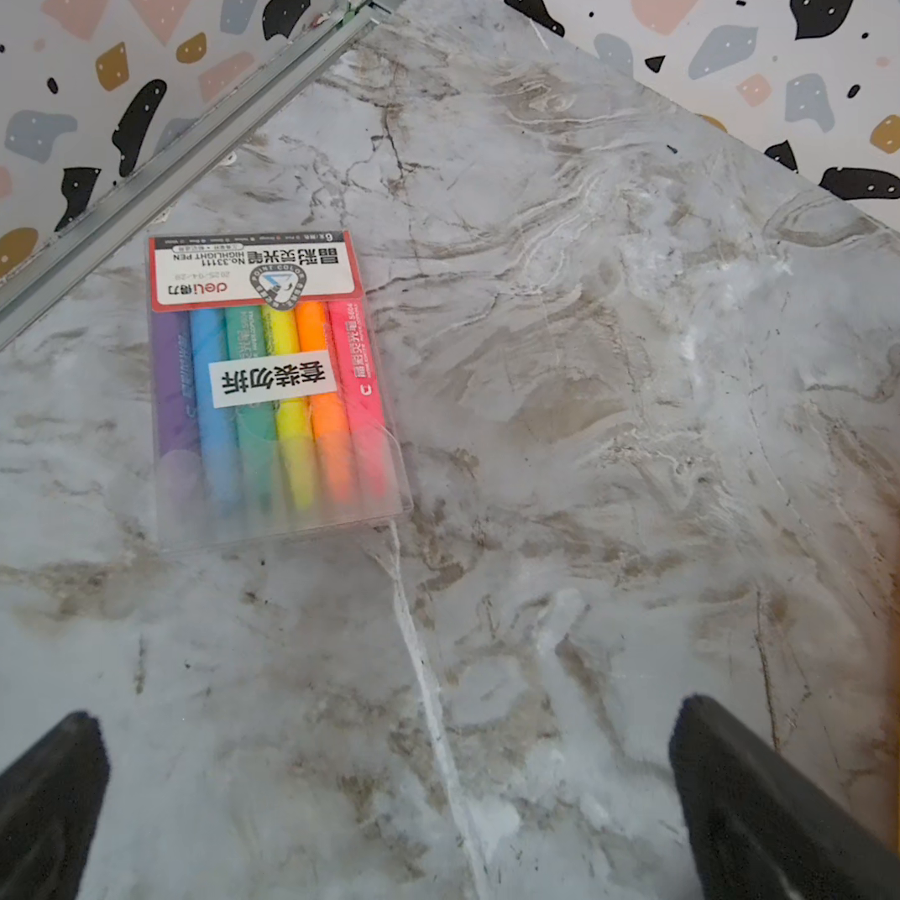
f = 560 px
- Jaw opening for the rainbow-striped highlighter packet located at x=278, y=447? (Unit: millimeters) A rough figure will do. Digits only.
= 92
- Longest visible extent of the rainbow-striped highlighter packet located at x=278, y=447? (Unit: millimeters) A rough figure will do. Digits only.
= 129
